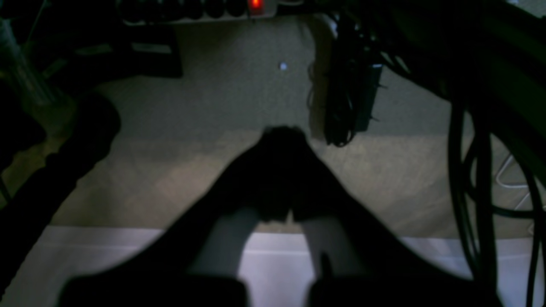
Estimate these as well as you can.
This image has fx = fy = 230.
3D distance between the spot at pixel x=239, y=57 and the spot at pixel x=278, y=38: 55 millimeters.
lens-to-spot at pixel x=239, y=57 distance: 298 millimeters.
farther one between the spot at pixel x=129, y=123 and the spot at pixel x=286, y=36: The spot at pixel x=129, y=123.
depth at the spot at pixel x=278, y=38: 281 millimeters.
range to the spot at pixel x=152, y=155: 411 millimeters.
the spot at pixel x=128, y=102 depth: 347 millimeters.
